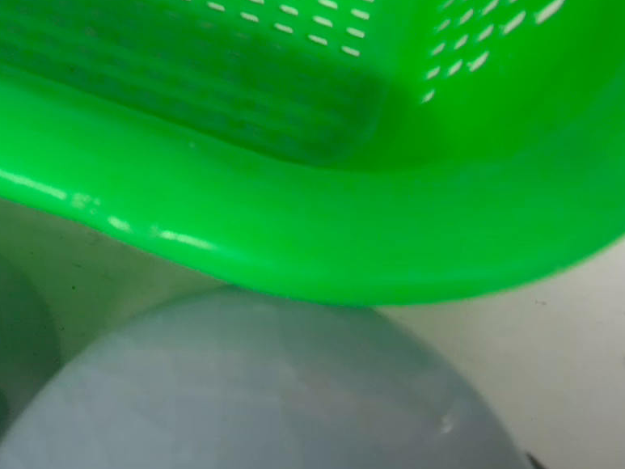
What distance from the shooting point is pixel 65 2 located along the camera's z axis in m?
0.165

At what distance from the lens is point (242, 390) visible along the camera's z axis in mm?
69

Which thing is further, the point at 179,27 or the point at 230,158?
the point at 179,27

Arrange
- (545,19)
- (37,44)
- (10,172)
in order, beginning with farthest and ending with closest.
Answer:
(37,44) > (545,19) > (10,172)

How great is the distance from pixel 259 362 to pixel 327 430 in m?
0.011

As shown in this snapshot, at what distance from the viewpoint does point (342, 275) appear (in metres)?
0.071

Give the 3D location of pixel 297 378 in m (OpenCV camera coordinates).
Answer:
(-0.002, 0.017, 0.071)

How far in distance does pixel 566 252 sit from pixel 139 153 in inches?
2.26

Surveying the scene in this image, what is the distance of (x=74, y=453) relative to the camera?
6.5 centimetres

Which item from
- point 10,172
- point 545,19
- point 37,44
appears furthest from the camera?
point 37,44

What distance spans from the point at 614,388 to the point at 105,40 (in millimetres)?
182

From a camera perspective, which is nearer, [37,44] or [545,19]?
[545,19]

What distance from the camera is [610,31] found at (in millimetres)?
93

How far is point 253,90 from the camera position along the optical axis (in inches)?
6.66

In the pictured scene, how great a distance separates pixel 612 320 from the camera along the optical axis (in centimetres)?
17.6

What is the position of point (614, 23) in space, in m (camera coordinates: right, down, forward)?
(0.049, -0.033, 0.093)

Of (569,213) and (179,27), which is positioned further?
(179,27)

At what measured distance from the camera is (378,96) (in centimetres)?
17.4

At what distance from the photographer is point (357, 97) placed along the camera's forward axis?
0.570 ft

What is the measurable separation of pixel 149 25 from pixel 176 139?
11.5 cm

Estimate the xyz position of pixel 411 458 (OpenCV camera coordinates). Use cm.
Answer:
(1.1, 2.5, 7.0)

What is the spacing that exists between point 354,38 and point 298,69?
22mm
